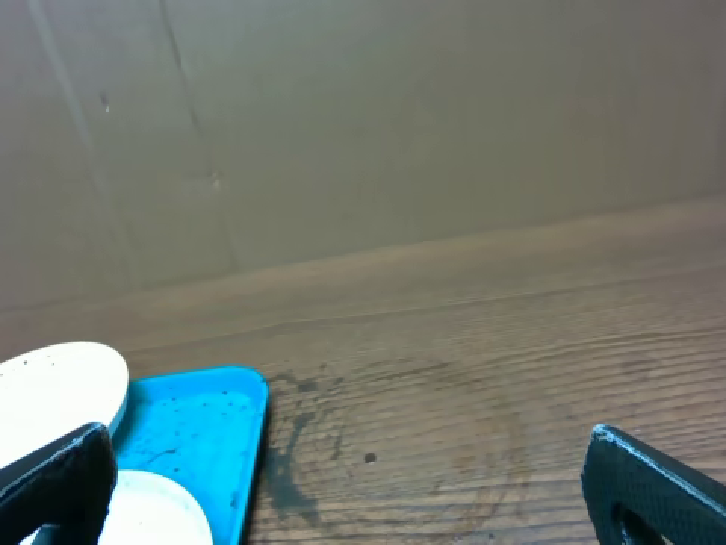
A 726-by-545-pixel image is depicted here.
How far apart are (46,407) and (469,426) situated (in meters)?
0.356

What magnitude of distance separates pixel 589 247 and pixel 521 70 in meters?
0.208

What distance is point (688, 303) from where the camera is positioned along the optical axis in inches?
16.63

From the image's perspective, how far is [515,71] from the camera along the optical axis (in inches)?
21.34

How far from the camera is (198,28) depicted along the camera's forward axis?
51.8cm

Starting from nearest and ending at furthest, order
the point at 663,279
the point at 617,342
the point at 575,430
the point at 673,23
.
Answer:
the point at 575,430 → the point at 617,342 → the point at 663,279 → the point at 673,23

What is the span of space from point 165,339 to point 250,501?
25.6cm

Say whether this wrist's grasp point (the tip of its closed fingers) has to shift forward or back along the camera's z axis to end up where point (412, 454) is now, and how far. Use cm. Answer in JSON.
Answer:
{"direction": "forward", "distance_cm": 22.9}

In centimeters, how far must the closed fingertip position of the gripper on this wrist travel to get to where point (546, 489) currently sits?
23.8

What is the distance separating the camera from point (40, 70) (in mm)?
533

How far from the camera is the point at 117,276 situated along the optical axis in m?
0.644

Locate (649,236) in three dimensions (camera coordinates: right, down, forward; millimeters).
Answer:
(310, -39, 538)

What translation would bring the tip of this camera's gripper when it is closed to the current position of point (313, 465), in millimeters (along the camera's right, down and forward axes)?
(-30, 95, 233)

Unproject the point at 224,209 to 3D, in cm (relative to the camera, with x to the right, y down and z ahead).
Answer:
(-17.3, -7.8, 60.7)

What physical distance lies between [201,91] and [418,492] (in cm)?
47.2

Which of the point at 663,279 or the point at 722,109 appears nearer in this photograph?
the point at 663,279

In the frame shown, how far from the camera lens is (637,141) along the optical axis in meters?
0.576

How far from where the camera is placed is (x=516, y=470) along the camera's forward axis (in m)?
0.300

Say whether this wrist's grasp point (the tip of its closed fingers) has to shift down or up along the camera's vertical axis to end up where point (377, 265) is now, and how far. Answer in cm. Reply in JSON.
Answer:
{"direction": "up", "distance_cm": 4.3}

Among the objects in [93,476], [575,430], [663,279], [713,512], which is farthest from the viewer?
[663,279]

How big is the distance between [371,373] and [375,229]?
0.253 meters

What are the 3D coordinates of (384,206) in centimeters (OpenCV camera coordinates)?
(2.6, -8.1, 60.7)

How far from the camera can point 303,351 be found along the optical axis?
1.479ft

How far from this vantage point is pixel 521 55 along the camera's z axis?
53.4 centimetres

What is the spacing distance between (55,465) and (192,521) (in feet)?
0.765

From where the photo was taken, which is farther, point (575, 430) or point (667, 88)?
point (667, 88)
